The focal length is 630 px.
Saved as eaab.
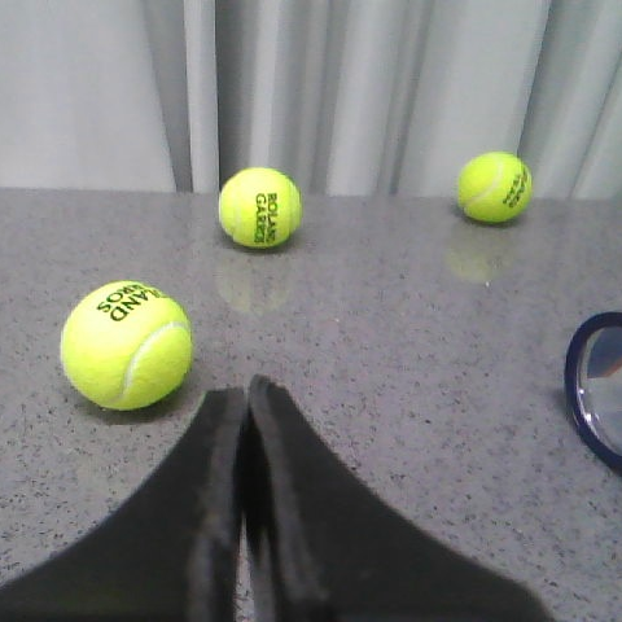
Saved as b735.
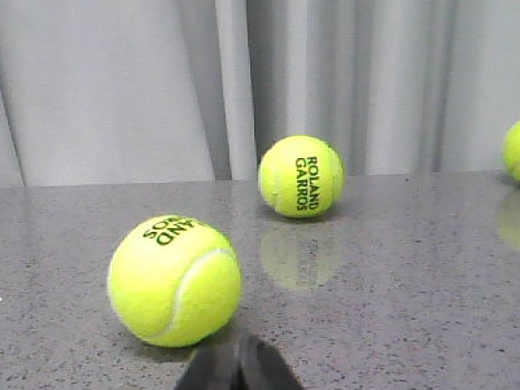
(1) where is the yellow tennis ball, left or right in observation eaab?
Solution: left
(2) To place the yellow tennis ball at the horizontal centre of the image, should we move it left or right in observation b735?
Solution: right
